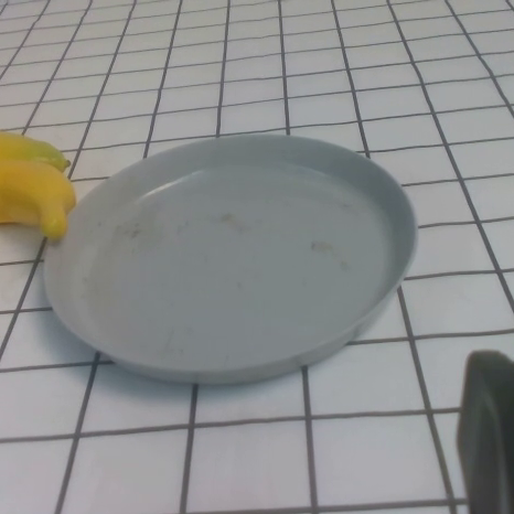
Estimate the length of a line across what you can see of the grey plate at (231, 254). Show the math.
Real span ≈ 18.5 cm
Opposite edges: (44, 277), (416, 243)
Apparent span = sqrt((416 - 44)^2 + (277 - 243)^2) = 374 px
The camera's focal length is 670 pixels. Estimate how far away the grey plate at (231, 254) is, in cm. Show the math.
Distance = focal length * real span / apparent span = 670 * 18.5 / 374 = 33.1 cm
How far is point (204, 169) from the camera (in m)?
0.42
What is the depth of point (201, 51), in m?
0.58
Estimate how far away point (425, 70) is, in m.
0.50
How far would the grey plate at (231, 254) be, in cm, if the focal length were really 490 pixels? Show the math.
Distance = focal length * real span / apparent span = 490 * 18.5 / 374 = 24.2 cm
